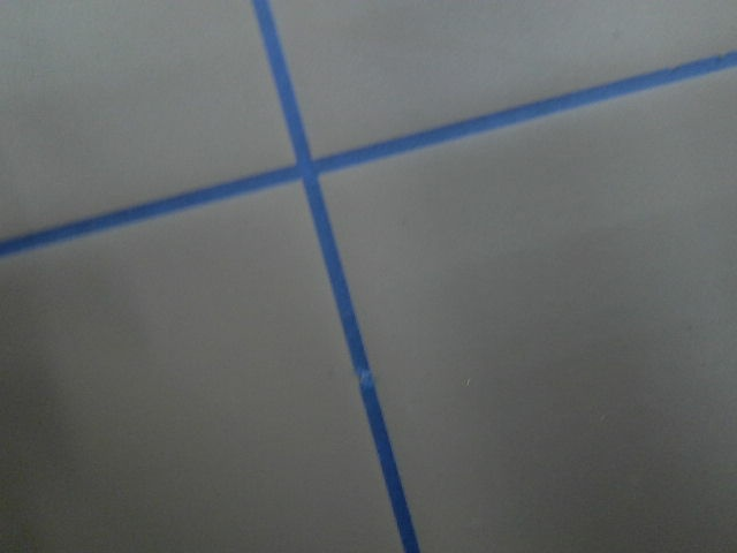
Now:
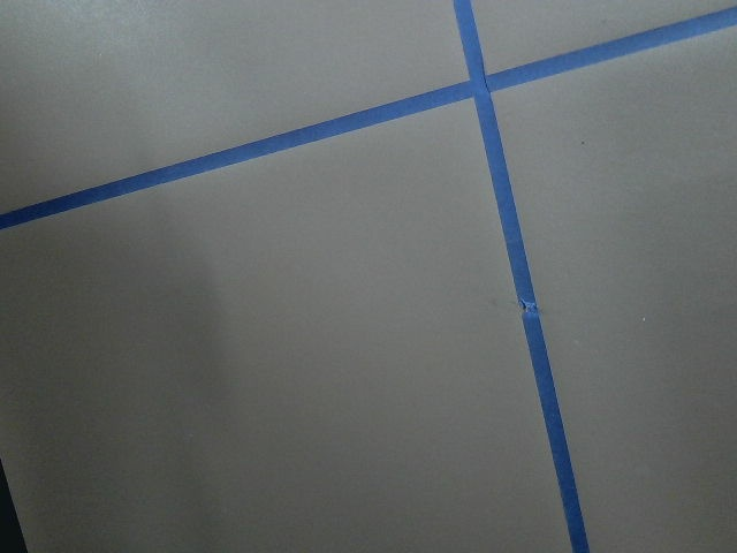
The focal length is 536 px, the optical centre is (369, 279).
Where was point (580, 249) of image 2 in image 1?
[407, 320]
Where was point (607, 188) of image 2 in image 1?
[427, 263]
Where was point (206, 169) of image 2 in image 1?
[30, 250]
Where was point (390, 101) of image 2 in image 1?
[222, 183]
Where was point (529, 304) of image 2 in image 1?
[364, 373]
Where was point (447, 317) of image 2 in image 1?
[287, 390]
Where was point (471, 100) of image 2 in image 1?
[300, 182]
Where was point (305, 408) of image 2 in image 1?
[146, 493]
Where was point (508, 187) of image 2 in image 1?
[339, 263]
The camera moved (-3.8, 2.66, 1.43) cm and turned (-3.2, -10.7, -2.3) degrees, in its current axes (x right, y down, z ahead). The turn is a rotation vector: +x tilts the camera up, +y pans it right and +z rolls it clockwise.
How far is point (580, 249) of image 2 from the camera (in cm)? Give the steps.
In image 1: (407, 320)
Lens distortion: small
Corrected for the turn = (407, 320) rotated by (3.2, 10.7, 2.3) degrees = (509, 294)
Shift in x = 509 − 580 = -71 px
Pixels from centre = 509 − 369 = 140 px
Depth = (focal length × move right − pixels from centre × move ahead) / shift = (536 × (-3.8) − 140 × 1.43) / (-71) = (-2036.8 − 200.2) / (-71) = -2237 / (-71) = 31.5 cm
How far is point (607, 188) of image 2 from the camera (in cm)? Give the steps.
In image 1: (427, 263)
Lens distortion: small
Corrected for the turn = (427, 263) rotated by (3.2, 10.7, 2.3) degrees = (533, 236)
Shift in x = 533 − 607 = -74 px
Pixels from centre = 533 − 369 = 164 px
Depth = (focal length × move right − pixels from centre × move ahead) / shift = (536 × (-3.8) − 164 × 1.43) / (-74) = (-2036.8 − 234.52) / (-74) = -2271.32 / (-74) = 30.7 cm
